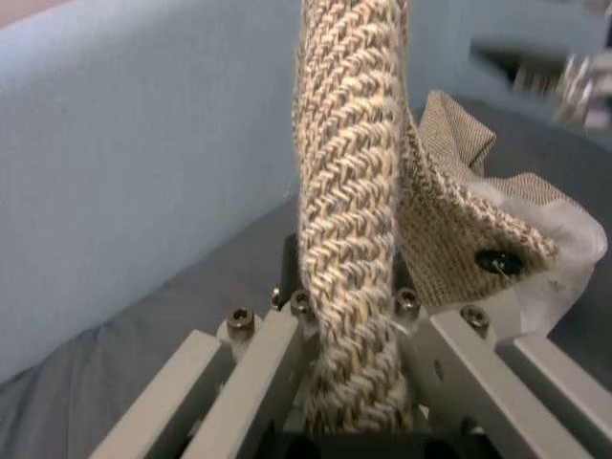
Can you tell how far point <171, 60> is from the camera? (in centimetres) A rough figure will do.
51 centimetres
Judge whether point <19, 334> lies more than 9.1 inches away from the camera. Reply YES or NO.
YES
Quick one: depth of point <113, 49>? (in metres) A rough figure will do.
0.46 metres
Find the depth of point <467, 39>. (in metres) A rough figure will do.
0.77 metres
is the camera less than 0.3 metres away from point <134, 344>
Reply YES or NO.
NO
